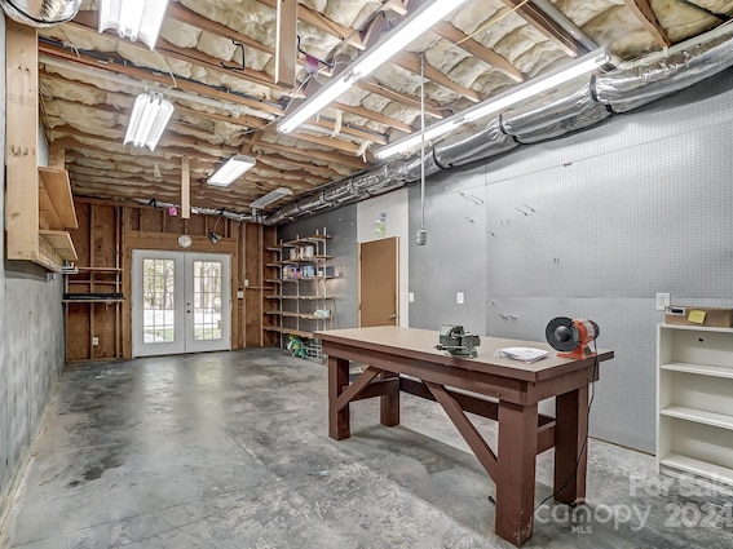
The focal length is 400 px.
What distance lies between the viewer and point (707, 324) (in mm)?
2716

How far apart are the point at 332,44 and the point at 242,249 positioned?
21.1 feet

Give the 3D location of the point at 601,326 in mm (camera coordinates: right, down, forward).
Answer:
(1950, 429, 3415)

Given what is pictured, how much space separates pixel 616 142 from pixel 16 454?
4.93 meters

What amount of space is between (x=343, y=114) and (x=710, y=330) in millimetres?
3409

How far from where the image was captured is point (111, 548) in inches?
76.9

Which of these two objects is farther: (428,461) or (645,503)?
(428,461)

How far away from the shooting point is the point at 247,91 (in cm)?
339

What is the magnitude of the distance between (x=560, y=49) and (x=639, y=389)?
2.63 meters

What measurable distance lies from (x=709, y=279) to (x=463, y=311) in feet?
7.11

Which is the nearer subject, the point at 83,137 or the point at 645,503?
the point at 645,503

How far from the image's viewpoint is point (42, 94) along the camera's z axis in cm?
325

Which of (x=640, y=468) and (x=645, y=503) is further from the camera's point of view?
(x=640, y=468)

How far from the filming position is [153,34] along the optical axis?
2206 mm

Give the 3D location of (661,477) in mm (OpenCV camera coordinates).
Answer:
(2000, 1381, 2814)

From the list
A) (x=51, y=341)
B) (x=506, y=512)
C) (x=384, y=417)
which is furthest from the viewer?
(x=51, y=341)

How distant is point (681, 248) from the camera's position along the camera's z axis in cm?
300

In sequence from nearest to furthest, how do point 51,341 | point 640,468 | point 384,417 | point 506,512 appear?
point 506,512 → point 640,468 → point 384,417 → point 51,341

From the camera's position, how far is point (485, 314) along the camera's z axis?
4.35m

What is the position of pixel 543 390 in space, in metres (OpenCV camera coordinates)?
(0.91, 0.60, 2.11)

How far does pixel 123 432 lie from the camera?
3537 mm

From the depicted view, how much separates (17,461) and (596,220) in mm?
4668

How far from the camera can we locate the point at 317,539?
6.82ft
